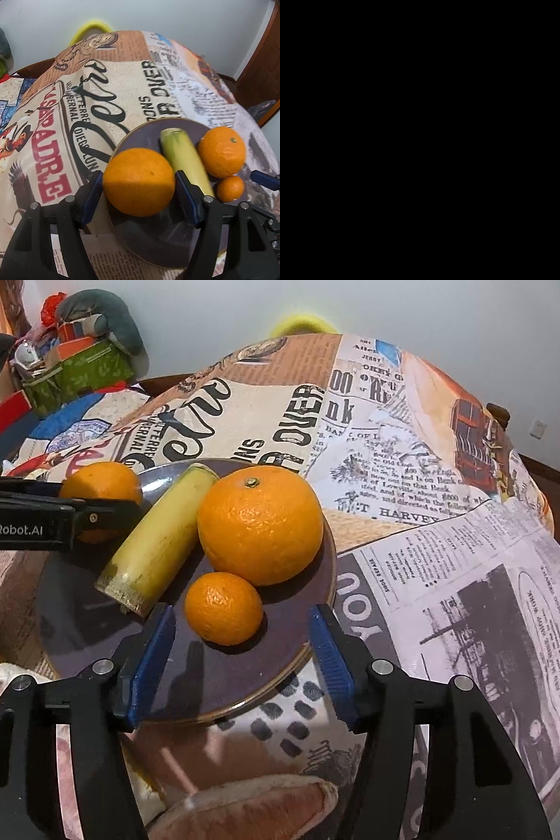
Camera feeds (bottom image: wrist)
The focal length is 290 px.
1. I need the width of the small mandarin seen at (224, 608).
To grasp the small mandarin seen at (224, 608), the gripper must open about 1.5 inches.
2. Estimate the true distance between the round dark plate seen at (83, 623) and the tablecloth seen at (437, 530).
Going straight from the round dark plate seen at (83, 623) to the tablecloth seen at (437, 530) covers 9.7 inches.
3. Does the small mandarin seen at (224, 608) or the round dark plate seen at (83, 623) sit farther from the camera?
Comparing how far the small mandarin seen at (224, 608) and the round dark plate seen at (83, 623) are from the camera, the farther is the round dark plate.
